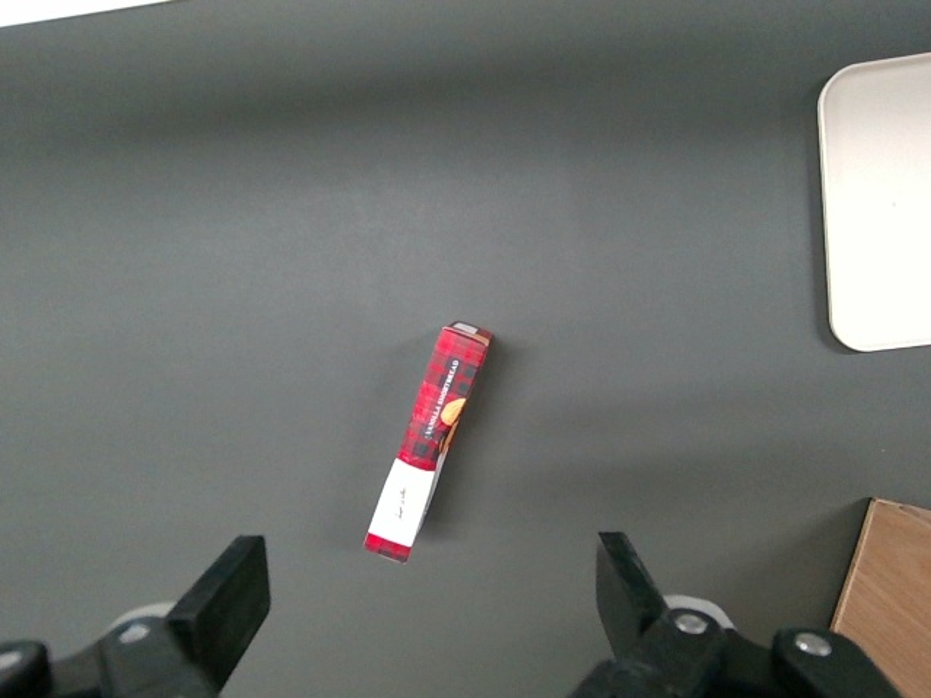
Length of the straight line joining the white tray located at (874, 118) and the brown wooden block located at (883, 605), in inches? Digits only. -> 18.0
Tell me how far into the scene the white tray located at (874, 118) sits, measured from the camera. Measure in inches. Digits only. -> 20.8
